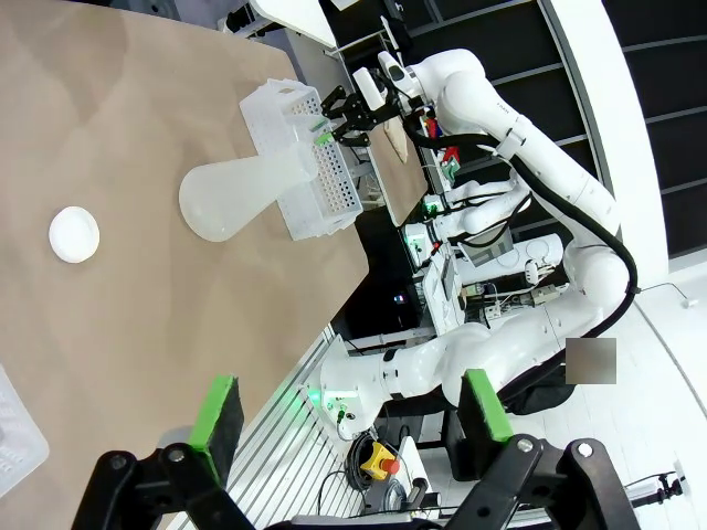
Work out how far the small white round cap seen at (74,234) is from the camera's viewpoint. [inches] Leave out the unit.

12.2

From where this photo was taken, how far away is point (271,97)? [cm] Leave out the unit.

61.3

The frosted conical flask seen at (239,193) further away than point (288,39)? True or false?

false

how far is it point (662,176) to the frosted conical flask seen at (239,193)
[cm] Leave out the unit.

499.7

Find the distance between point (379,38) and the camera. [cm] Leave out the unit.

391.0

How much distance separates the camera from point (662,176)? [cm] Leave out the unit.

357.3

